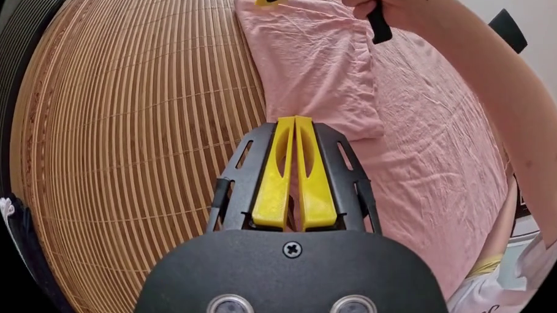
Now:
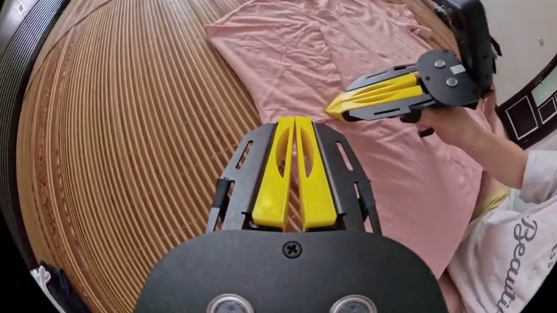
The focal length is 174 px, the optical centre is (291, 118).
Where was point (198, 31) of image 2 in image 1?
[229, 1]
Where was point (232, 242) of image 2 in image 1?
on the gripper
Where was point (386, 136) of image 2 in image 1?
[411, 177]
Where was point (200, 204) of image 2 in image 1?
[168, 199]
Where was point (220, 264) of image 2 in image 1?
on the gripper
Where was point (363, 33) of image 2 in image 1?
[411, 51]
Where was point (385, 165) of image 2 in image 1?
[401, 211]
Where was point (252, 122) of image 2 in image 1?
[258, 118]
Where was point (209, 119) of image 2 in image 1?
[208, 101]
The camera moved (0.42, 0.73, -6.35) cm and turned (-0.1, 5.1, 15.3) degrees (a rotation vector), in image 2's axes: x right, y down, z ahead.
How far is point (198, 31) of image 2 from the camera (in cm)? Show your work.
Match in image 1: (229, 1)
Lens distortion: too large to triangulate
Depth ≈ 33.9 cm
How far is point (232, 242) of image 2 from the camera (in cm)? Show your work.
Match in image 1: it moves with the camera, so can't triangulate
Depth ≈ 4.8 cm
